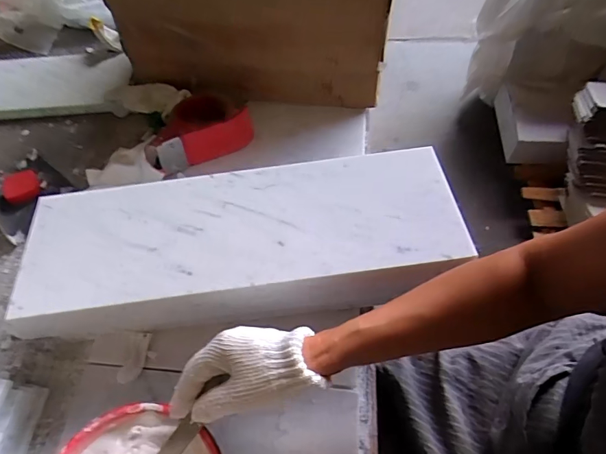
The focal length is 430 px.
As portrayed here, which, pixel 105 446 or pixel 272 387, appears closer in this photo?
pixel 272 387

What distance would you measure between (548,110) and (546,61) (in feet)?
0.537

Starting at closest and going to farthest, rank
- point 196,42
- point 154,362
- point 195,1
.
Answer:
point 154,362, point 195,1, point 196,42

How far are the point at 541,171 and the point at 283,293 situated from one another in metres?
1.301

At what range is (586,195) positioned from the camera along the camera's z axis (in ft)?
4.028

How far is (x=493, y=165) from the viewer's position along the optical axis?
1486 millimetres

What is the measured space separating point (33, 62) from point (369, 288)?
80.4 centimetres

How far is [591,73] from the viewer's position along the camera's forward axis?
1.402 metres

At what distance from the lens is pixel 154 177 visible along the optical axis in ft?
2.033

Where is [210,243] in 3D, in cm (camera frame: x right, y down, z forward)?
(-9.6, 1.7, 44.2)

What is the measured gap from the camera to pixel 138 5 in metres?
0.610

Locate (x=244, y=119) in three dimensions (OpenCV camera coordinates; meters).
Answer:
(-0.086, -0.158, 0.633)

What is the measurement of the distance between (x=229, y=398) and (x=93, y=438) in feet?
0.514

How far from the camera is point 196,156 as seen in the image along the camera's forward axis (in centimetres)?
63.9

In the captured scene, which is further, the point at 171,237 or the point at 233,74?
the point at 233,74

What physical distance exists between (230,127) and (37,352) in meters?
0.384

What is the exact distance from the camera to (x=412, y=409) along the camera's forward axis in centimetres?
50.4

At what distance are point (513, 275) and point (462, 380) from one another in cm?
20.5

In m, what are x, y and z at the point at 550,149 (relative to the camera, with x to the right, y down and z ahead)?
(0.795, -0.249, 1.402)

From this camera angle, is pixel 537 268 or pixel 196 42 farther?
pixel 196 42

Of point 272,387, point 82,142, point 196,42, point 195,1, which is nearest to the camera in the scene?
point 272,387

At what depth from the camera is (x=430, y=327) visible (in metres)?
0.364

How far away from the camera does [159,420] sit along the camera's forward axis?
40.7 centimetres
